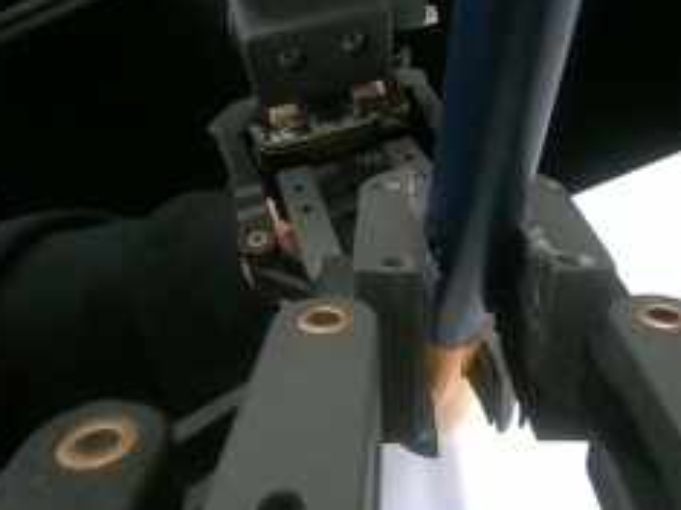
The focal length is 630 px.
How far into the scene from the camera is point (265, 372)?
0.223 ft

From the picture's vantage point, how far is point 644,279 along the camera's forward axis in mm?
375

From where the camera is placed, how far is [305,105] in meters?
0.20

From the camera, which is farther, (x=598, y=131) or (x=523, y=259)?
(x=598, y=131)

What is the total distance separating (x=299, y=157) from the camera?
198 mm

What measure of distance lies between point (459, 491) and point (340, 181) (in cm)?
18.1

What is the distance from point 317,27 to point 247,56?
22 mm

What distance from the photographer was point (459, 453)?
0.32 meters

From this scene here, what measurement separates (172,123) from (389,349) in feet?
3.62

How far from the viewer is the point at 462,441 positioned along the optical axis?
32.9cm

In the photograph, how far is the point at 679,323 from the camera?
0.07 meters

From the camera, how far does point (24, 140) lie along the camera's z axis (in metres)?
1.12

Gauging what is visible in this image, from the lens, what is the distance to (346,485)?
0.05 m

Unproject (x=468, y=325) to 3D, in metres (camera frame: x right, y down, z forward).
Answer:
(0.021, 0.012, 0.102)

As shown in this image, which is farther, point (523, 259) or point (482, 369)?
point (482, 369)

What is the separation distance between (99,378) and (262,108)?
200 millimetres

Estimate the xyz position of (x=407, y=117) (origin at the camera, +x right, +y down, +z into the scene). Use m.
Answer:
(0.022, -0.044, 0.199)

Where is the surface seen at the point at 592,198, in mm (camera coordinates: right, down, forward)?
(203, -45, 488)

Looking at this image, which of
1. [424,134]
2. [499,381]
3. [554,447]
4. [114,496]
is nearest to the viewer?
[114,496]

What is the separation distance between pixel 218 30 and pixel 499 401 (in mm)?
1046

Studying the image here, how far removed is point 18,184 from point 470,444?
3.439ft

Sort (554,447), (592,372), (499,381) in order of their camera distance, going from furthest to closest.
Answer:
(554,447)
(499,381)
(592,372)

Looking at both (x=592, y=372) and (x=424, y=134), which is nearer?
(x=592, y=372)
